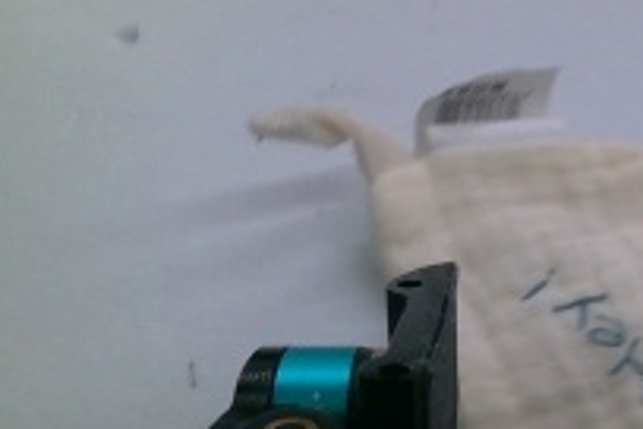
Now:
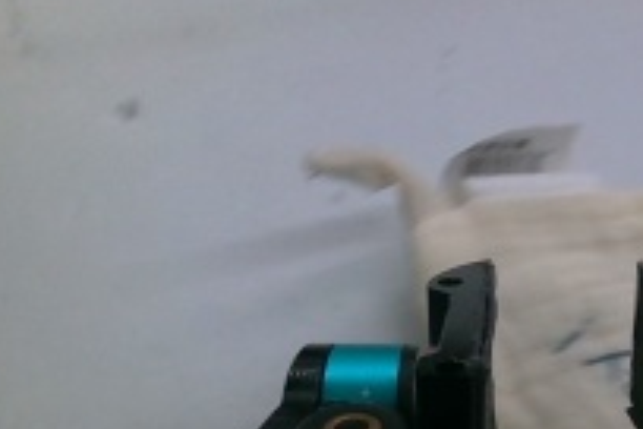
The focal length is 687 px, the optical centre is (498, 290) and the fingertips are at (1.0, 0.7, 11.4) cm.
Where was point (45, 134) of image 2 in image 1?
[49, 53]
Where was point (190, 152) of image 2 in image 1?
[184, 79]
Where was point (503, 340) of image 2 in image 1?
[467, 291]
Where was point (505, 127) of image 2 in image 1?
[483, 70]
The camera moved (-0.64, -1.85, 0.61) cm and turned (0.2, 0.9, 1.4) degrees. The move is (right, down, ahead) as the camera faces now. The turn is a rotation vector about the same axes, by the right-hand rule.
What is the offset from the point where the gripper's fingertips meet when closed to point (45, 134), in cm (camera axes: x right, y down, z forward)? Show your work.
Same point in image 1: (49, 53)
Lens distortion: small
Without the rotation = (49, 53) rotated by (-0.2, -0.9, -1.4) degrees = (28, 64)
Disparity in y = 64 - 134 = -70 px
Pixels from centre = 64 - 290 = -226 px
Depth = (focal length × move down - pixels from centre × move ahead) / disparity = (687 × (-1.85) - (-226) × 0.61) / (-70) = (-1270.95 - (-137.86)) / (-70) = -1133.09 / (-70) = 16.2 cm
Right of the camera = (x - centre x) × depth / focal length = (45 - 498) × 16.2 / 687 = -10.7 cm
Down from the camera = (y - centre y) × depth / focal length = (134 - 290) × 16.2 / 687 = -3.7 cm
From the fingertips = (right, down, depth) - fingertips = (-10.7, -3.7, 16.2) - (1.0, 0.7, 11.4) = (-11.7, -4.4, 4.8) cm
Is that point where the fingertips would close? no
